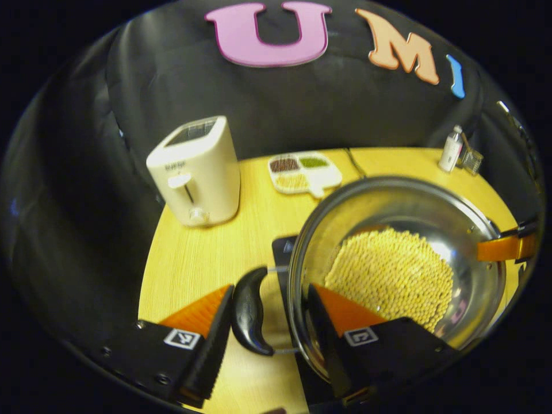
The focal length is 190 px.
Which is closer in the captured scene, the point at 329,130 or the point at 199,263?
the point at 199,263

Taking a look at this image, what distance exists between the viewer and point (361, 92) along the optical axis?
0.373m

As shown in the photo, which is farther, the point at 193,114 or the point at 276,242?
the point at 193,114

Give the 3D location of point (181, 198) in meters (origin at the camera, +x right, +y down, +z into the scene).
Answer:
(-0.152, -0.016, 0.270)

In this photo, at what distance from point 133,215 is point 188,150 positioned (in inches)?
16.33

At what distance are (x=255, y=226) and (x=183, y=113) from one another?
1.259 ft

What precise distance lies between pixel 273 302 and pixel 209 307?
136 mm

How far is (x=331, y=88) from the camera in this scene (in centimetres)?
37.0

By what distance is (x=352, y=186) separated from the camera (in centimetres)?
17.9

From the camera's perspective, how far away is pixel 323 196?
1.218 feet

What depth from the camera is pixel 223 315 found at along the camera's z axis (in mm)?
94

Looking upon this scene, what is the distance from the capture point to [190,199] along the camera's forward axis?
0.275 metres

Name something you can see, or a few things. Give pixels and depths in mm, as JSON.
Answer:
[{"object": "side handle", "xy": [249, 311], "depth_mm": 108}, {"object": "bean-filled pot", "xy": [395, 270], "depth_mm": 176}]

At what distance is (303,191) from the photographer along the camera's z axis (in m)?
0.378

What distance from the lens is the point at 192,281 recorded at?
243 mm

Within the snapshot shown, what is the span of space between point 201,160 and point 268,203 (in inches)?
6.75

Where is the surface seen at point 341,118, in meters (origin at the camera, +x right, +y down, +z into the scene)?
(0.187, -0.285, 0.442)
